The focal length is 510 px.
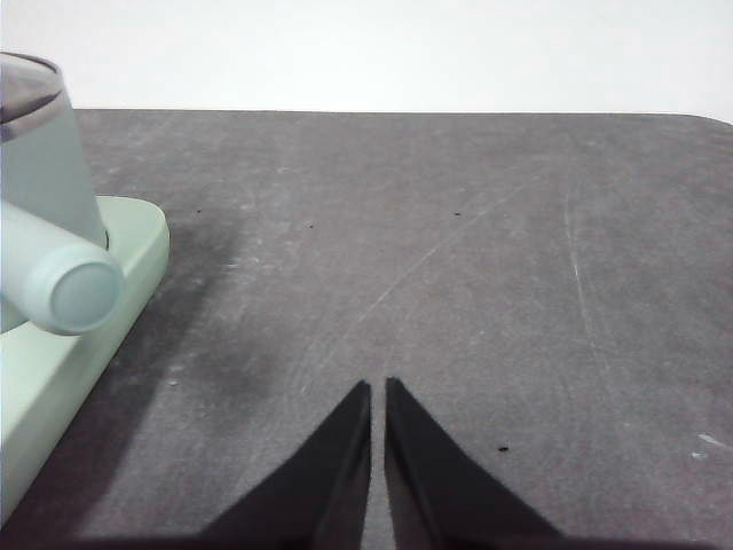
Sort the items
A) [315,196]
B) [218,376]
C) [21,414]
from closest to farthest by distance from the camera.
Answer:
1. [21,414]
2. [218,376]
3. [315,196]

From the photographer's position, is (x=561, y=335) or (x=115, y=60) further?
(x=115, y=60)

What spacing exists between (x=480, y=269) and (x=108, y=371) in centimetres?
24.7

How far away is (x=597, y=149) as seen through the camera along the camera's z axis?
578 millimetres

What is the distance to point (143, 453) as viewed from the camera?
0.24 meters

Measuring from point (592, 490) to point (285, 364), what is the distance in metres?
0.17

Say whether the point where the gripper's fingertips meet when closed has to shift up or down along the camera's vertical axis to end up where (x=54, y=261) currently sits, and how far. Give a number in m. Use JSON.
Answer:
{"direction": "up", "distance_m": 0.033}

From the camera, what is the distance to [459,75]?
65.9 cm

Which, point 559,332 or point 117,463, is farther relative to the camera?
point 559,332

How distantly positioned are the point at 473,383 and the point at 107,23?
2.110ft

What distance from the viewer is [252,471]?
0.777 ft

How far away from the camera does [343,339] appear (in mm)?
312

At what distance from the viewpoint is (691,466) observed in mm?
240

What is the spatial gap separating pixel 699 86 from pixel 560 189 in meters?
0.32

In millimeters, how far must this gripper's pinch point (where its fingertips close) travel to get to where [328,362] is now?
176

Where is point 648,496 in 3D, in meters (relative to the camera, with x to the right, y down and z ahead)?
(0.120, 0.098, 0.227)

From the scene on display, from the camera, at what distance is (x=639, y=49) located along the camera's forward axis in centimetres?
63.3

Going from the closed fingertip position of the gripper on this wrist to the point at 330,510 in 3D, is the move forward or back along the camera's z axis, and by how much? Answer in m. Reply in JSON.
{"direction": "back", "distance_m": 0.051}

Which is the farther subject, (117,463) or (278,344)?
(278,344)

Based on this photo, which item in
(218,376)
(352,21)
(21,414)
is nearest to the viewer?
(21,414)

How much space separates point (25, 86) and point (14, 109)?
0.03 meters

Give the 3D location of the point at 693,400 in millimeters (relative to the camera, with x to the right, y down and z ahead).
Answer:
(167, 67, 273)

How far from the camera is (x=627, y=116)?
2.232 feet

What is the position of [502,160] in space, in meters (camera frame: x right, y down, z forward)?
(0.134, -0.120, 0.549)

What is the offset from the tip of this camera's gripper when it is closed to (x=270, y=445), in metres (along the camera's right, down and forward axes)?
(-0.051, 0.053, 0.125)

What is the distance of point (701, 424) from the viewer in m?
0.26

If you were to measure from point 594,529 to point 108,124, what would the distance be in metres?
0.66
